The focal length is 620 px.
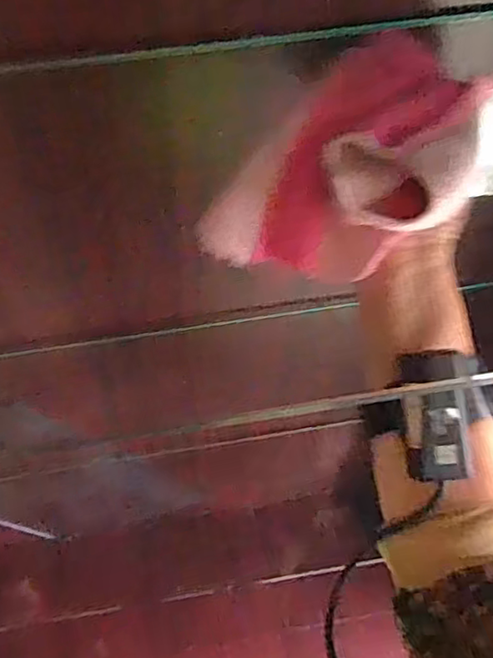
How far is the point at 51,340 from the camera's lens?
3.219 feet

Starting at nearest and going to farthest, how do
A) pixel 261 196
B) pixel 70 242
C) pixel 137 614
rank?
1. pixel 261 196
2. pixel 70 242
3. pixel 137 614

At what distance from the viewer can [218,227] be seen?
41.7 centimetres

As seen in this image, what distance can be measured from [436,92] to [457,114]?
0.02m

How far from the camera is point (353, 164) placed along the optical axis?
377mm

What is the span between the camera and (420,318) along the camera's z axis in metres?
0.39

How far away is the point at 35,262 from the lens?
100.9 centimetres

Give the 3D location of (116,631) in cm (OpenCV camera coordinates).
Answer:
(-25.0, 57.2, 117.6)

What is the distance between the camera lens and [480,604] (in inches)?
13.01

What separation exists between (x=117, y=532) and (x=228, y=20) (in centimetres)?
93.9

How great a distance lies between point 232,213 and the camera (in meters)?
0.42

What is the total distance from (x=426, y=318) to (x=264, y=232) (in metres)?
0.12

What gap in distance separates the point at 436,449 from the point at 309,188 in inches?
7.06

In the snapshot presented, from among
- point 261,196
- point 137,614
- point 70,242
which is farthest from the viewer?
point 137,614

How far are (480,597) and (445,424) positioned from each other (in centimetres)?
8.9

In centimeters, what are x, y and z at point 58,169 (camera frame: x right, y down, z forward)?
(-30.8, -26.1, 97.5)

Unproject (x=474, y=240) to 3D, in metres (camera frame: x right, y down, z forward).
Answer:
(0.336, -0.134, 0.943)

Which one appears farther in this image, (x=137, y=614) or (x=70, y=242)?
(x=137, y=614)

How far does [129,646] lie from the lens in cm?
117.2

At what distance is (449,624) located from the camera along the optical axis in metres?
0.33

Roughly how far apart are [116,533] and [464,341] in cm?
96.1

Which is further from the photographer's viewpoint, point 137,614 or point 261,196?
point 137,614
